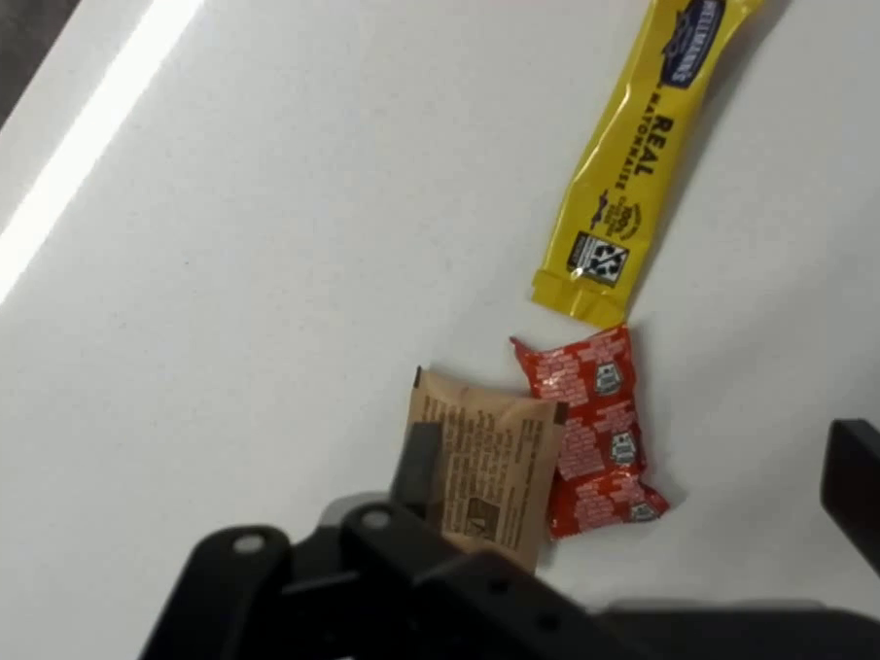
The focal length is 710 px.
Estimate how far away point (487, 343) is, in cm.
22.1
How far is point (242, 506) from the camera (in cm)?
24.3
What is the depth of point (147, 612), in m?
0.257
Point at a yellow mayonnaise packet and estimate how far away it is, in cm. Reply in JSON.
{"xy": [641, 164], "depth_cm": 19.4}
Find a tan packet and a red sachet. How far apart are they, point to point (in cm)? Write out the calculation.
Tan packet: at (500, 458), depth ≈ 21.7 cm
Red sachet: at (600, 442), depth ≈ 21.7 cm
Difference in the image plane ≈ 3.1 cm
Depth difference = 21.7 − 21.7 = 0.0 cm
Straight-line distance = √(difference in the image plane² + depth difference²) = √(3.1² + 0.0²) = 3.1 cm
